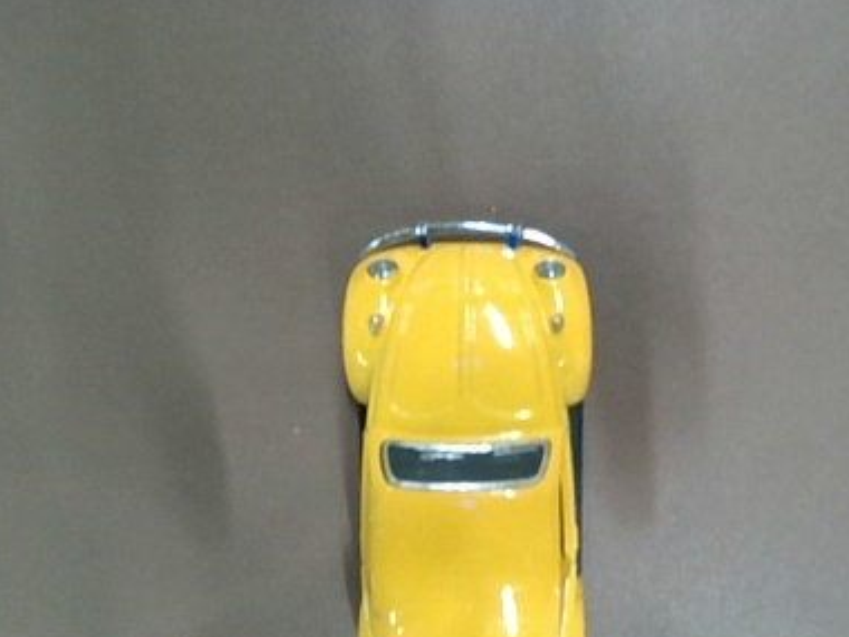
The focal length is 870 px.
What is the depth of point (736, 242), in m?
0.182
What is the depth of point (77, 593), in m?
0.184
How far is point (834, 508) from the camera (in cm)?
19.4
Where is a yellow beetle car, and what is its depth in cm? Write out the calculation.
Pixel: (465, 314)
Edges: (363, 492), (579, 492)
Apparent size = 579 − 363 = 216 px
Actual size ≈ 4.0 cm
Depth = focal length × actual size / apparent size = 870 × 4.0 / 216 = 16.1 cm
